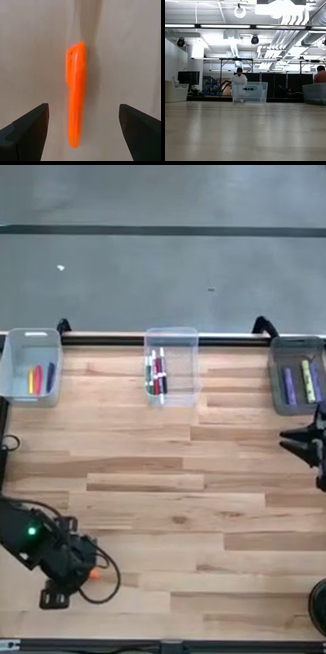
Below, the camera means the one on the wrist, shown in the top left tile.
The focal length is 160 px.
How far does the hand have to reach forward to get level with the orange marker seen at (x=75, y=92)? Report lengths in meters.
0.018 m
